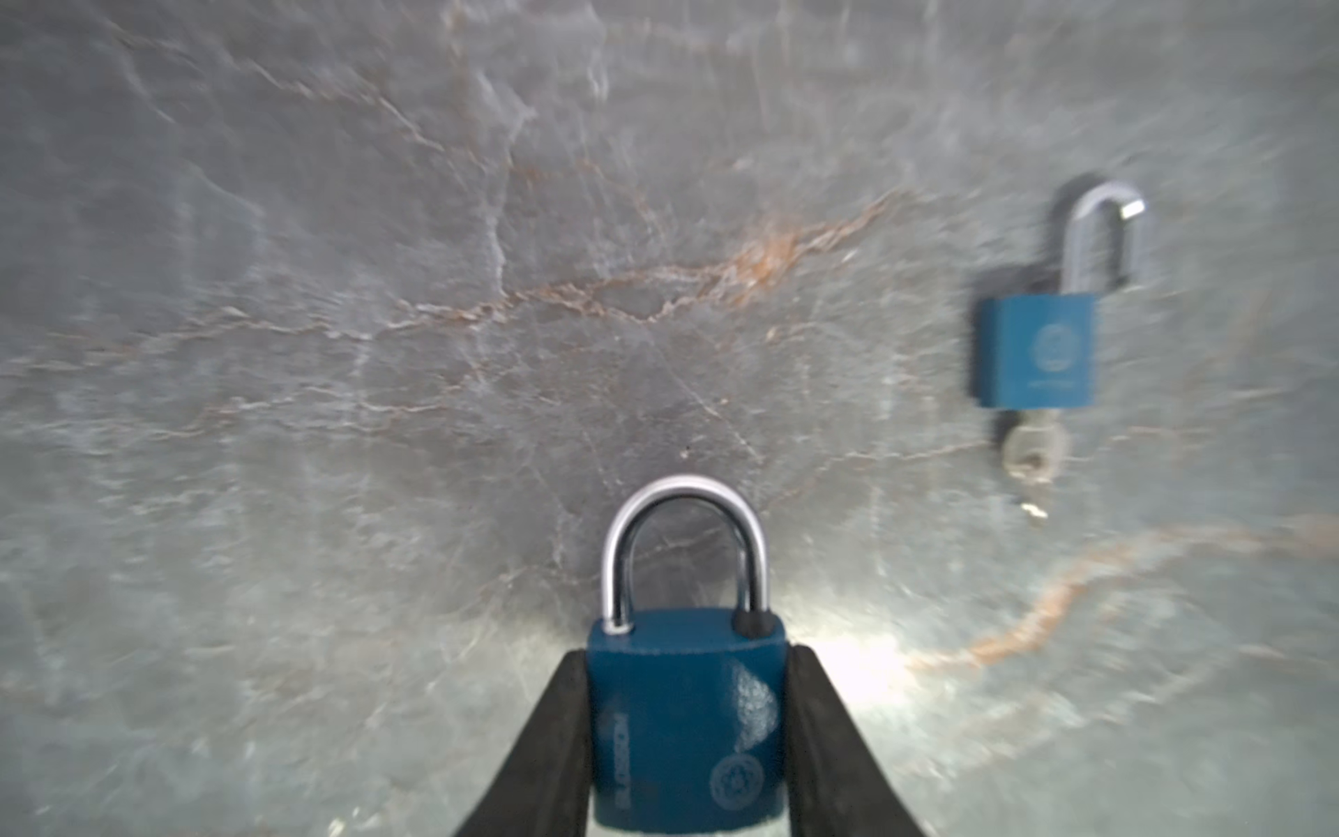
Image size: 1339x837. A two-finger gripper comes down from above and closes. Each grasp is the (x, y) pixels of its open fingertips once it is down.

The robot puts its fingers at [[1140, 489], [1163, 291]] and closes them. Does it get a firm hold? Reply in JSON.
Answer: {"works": false, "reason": "misses"}

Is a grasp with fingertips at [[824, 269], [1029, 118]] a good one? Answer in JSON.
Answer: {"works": false, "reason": "misses"}

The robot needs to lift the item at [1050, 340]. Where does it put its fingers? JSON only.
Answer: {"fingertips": [[932, 354], [1114, 349]]}

